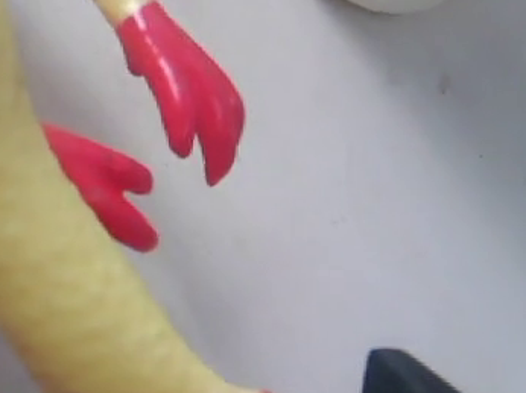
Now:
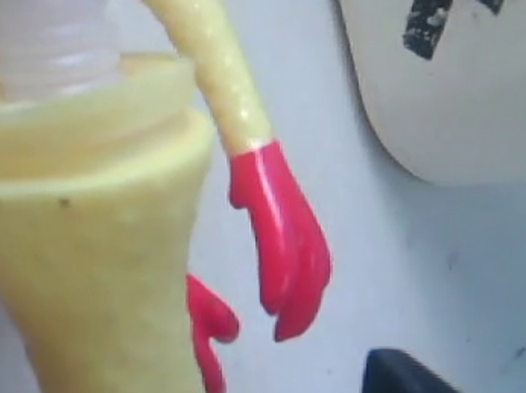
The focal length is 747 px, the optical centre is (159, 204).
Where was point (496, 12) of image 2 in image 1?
out of view
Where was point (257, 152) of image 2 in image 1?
[136, 15]
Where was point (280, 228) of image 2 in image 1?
[171, 77]
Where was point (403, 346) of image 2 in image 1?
[410, 182]
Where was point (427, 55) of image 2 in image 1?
out of view
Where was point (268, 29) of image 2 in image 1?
out of view
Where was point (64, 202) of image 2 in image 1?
out of view
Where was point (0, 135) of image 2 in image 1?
out of view
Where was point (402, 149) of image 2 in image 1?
out of view
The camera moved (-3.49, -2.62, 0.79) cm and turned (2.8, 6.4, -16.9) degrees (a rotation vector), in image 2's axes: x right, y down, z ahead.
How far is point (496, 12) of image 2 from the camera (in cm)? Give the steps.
In image 1: out of view, so can't triangulate
Estimated depth ≈ 24.4 cm
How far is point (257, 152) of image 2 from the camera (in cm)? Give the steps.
In image 1: (136, 15)
Lens distortion: small
Corrected for the turn = (136, 15) rotated by (-2.8, -6.4, 16.9) degrees = (104, 41)
Parallax in x = 104 - 257 = -153 px
Pixels from centre = 104 - 159 = -55 px
Depth = (focal length · move right - pixels from centre · move ahead) / parallax = (747 · (-3.49) - (-55) · 0.79) / (-153) = (-2607.03 - (-43.45)) / (-153) = -2563.58 / (-153) = 16.8 cm
